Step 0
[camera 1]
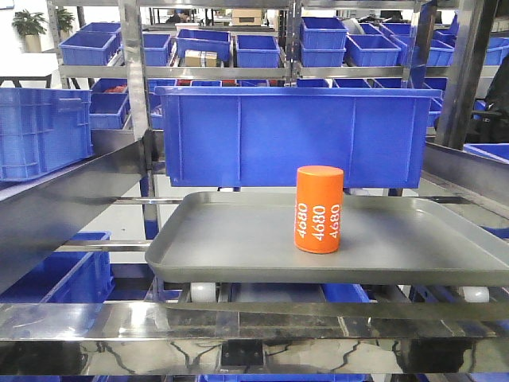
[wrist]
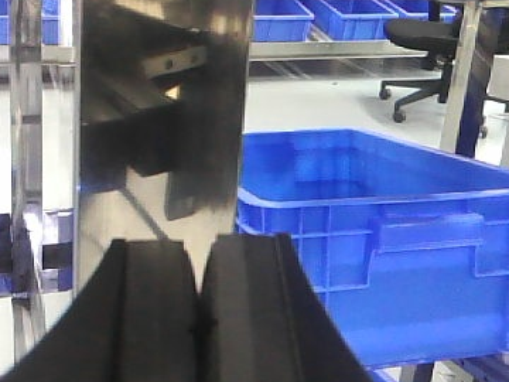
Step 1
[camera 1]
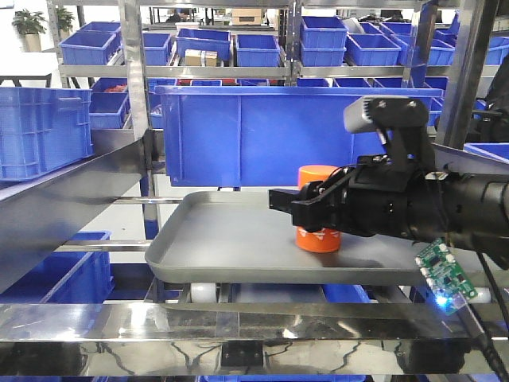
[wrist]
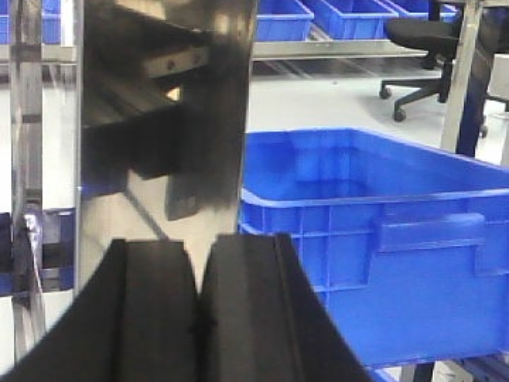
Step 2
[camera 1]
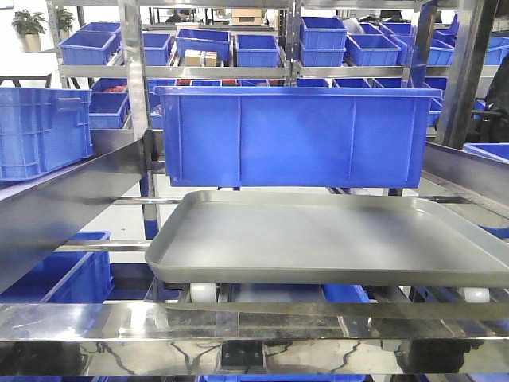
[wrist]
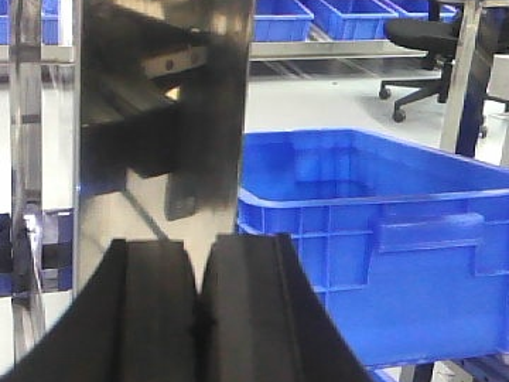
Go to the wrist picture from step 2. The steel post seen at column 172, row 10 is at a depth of 161mm.
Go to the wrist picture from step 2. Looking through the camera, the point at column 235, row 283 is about 102mm away.
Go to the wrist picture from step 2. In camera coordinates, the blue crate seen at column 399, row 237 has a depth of 639mm.
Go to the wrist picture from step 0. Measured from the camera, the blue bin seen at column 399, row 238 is 639mm away.
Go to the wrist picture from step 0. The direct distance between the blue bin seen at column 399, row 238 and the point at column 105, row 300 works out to 561mm.
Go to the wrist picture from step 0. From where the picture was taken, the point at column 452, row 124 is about 1122mm away.
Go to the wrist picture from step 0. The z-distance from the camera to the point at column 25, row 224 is 897mm.
